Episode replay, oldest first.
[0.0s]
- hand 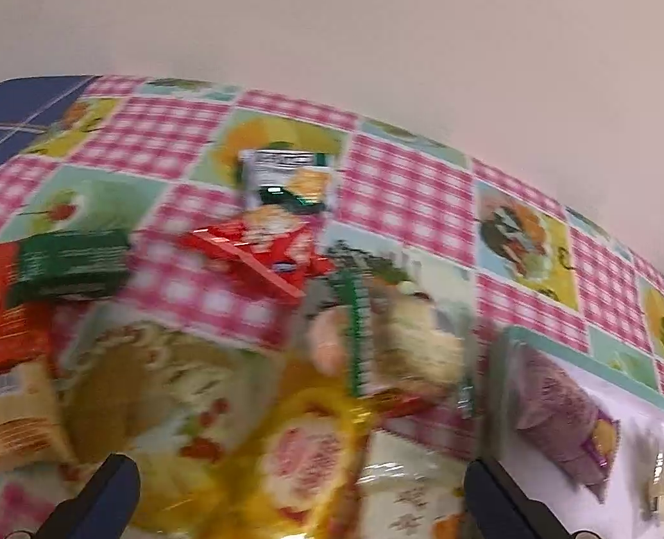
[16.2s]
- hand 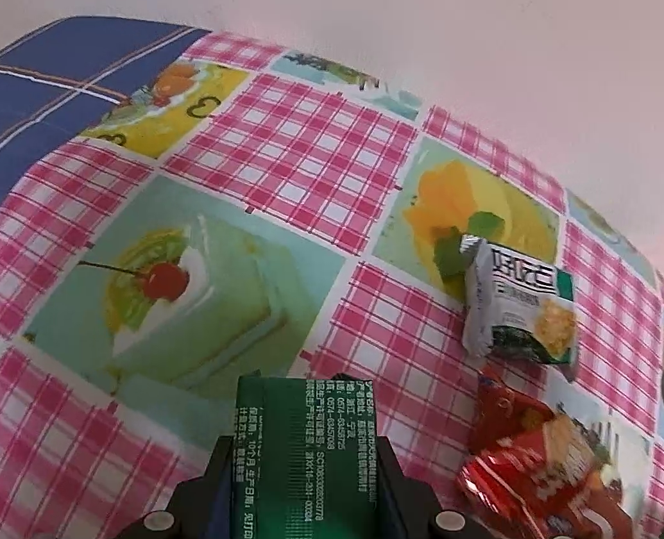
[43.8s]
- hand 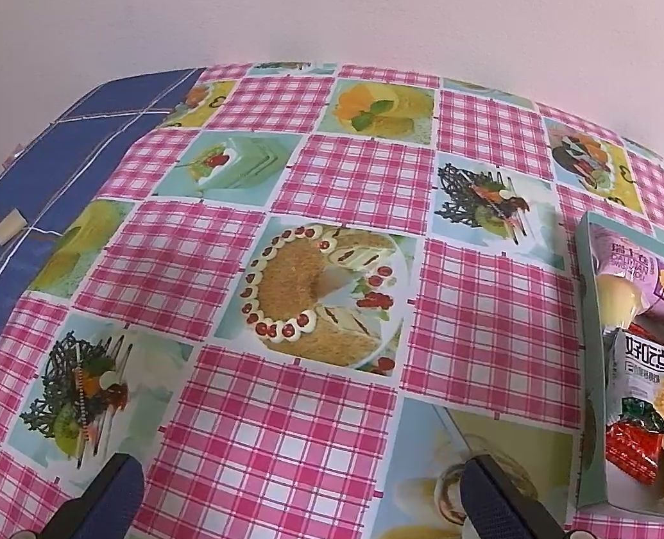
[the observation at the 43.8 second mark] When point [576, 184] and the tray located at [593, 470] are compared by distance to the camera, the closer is the tray located at [593, 470].
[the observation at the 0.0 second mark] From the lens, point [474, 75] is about 35 centimeters away.
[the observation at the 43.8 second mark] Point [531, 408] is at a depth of 20 centimeters.
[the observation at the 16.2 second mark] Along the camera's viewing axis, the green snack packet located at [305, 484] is 9 centimeters out.
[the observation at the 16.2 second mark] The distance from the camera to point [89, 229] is 17 centimeters.
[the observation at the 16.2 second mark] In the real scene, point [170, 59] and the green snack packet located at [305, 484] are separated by 32 centimeters, point to point.
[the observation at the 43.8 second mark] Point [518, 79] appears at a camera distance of 42 centimeters.
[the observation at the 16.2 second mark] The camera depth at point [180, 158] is 21 centimeters.
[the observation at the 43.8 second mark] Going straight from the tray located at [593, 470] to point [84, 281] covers 38 centimeters.
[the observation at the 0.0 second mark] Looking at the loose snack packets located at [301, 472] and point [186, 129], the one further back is point [186, 129].
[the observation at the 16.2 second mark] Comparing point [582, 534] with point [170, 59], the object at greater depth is point [170, 59].
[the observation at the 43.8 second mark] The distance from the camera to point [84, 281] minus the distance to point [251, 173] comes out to -7 centimeters.
